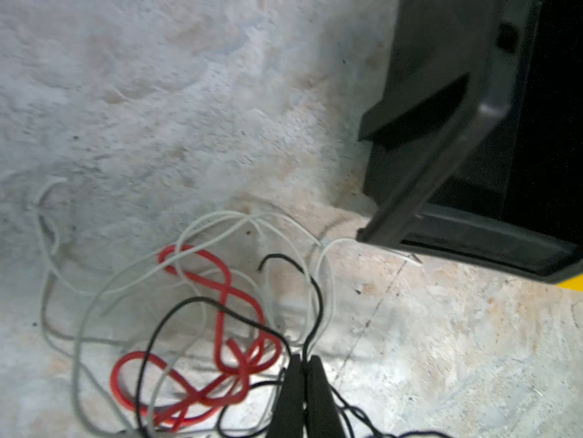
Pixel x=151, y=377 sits 4.7 inches from the camera.
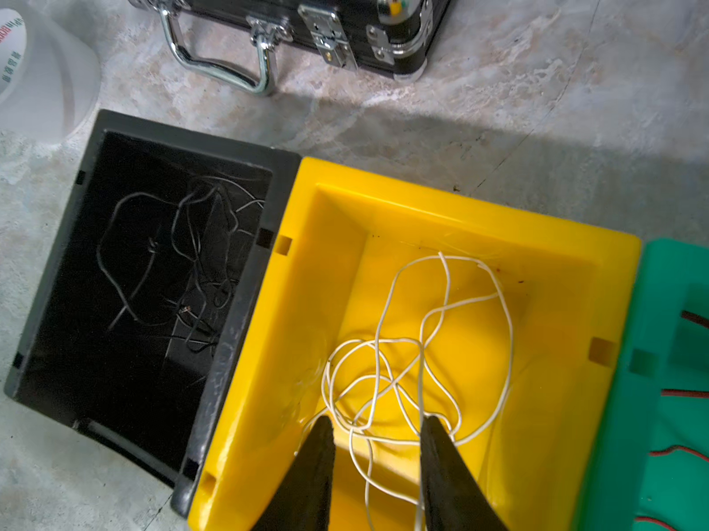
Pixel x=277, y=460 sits 6.0 inches from the camera.
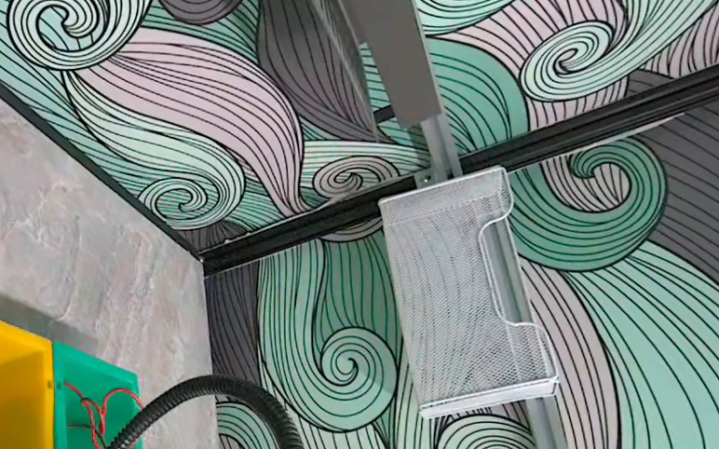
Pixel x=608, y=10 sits 31.9 inches from the camera.
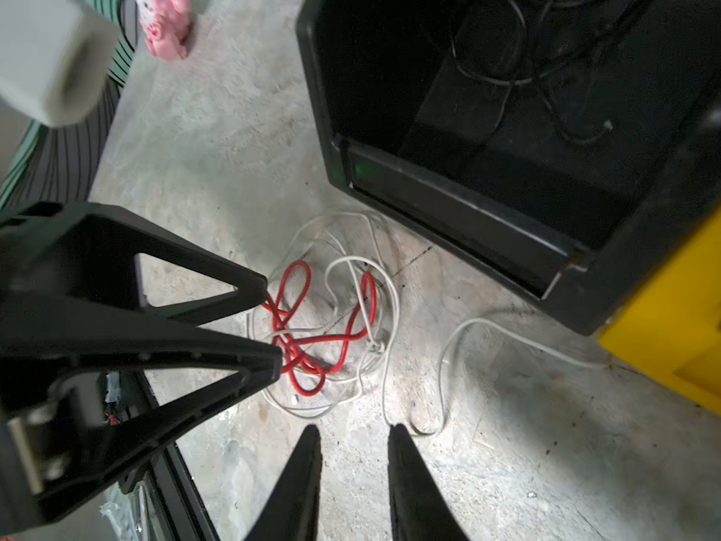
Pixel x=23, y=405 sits 2.9 inches from the camera.
